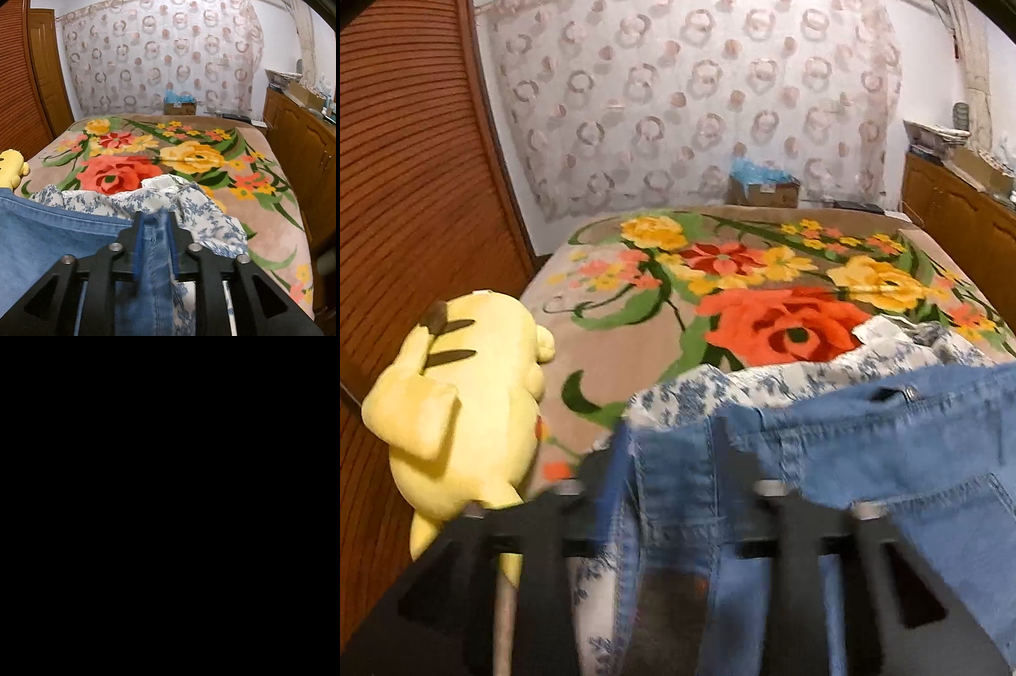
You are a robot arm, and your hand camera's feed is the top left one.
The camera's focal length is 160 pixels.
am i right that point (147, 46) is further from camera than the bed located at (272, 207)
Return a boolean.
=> True
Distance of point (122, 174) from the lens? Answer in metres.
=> 0.622 metres
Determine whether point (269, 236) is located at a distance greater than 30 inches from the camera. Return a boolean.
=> False
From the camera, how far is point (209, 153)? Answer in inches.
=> 28.5 inches
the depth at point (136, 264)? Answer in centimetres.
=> 6.6 centimetres
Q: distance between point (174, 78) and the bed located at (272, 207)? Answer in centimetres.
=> 158.0 centimetres
